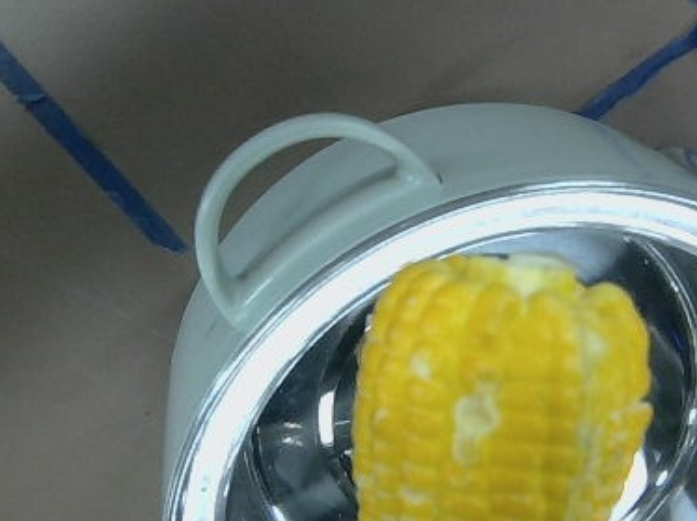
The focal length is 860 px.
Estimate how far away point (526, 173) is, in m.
0.24
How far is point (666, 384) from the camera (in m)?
0.36
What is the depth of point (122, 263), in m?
0.35
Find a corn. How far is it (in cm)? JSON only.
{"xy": [504, 415], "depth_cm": 13.0}
